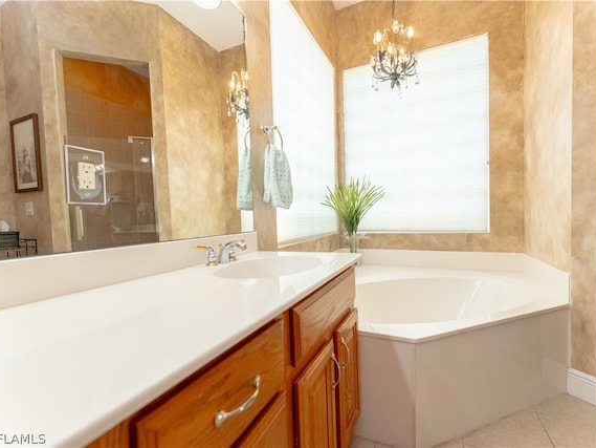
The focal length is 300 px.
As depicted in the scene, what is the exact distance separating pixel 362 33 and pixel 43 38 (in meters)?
2.64

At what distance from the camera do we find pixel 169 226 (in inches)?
44.2

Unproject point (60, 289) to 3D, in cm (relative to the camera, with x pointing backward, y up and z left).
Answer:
(-79, -17, 61)

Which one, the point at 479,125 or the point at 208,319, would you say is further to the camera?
the point at 479,125

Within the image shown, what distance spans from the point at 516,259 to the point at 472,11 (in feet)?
6.48

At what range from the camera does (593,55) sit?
1.42 m

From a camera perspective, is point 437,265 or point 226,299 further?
point 437,265

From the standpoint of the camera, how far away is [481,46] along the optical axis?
2.34 metres

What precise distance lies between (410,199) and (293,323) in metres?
2.21

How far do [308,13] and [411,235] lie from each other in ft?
6.47

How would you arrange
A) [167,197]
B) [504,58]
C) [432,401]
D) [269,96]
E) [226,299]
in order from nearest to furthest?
[226,299]
[167,197]
[432,401]
[269,96]
[504,58]

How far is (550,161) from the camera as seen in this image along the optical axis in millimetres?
1778

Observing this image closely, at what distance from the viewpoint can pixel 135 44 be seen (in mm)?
993

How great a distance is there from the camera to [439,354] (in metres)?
1.32

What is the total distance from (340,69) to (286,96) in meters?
1.14

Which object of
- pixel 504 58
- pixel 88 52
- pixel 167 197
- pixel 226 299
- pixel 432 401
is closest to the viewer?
pixel 226 299

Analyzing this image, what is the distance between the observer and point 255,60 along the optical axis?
1650 millimetres

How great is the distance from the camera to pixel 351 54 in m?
2.80

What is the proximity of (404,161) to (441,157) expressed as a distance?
30 cm

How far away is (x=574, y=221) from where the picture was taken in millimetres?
1520

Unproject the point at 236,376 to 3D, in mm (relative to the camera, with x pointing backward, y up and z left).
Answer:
(-508, -256, 103)

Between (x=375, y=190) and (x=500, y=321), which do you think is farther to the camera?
(x=375, y=190)

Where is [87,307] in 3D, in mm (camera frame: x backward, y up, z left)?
(-670, -184, 460)
